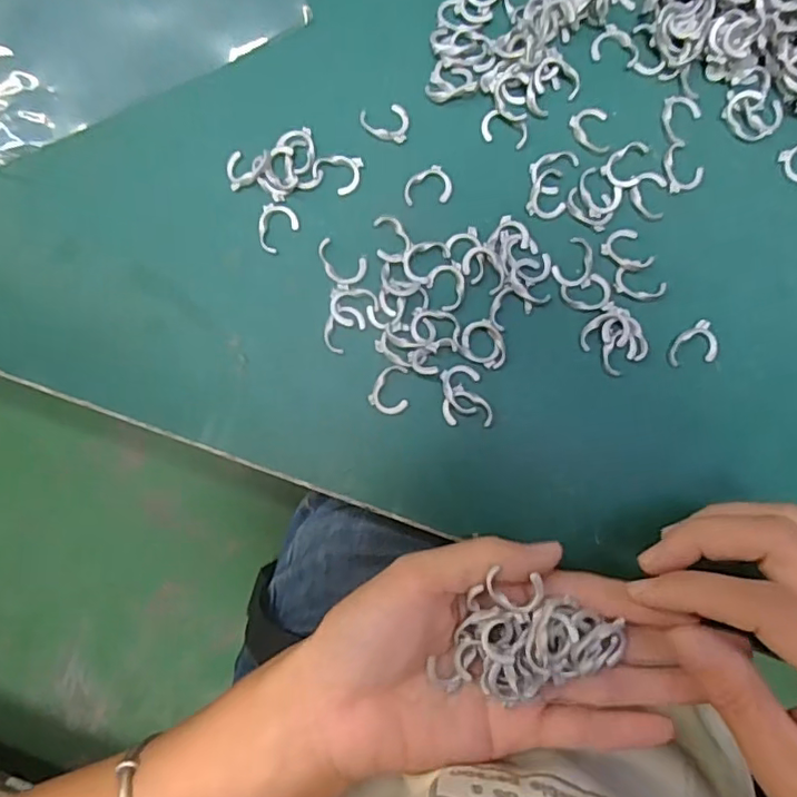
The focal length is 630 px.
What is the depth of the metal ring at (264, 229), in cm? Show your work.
Edge pixels: (274, 203), (274, 254)
Real size ≈ 2.3 cm
Size in pixels = 254 − 203 = 51 px
Depth = focal length × real size / size in pixels = 630 × 2.3 / 51 = 28.4 cm
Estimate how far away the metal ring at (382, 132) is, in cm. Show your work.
Edge pixels: (359, 122), (409, 122)
Real size ≈ 2.2 cm
Size in pixels = 409 − 359 = 50 px
Depth = focal length × real size / size in pixels = 630 × 2.2 / 50 = 27.7 cm
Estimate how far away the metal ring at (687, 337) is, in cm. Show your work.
Edge pixels: (669, 348), (718, 348)
Real size ≈ 2.1 cm
Size in pixels = 718 − 669 = 49 px
Depth = focal length × real size / size in pixels = 630 × 2.1 / 49 = 27.0 cm
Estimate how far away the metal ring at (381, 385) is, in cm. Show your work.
Edge pixels: (391, 365), (390, 415)
Real size ≈ 2.1 cm
Size in pixels = √((391 − 390)² + (415 − 365)²) = 50 px
Depth = focal length × real size / size in pixels = 630 × 2.1 / 50 = 26.5 cm
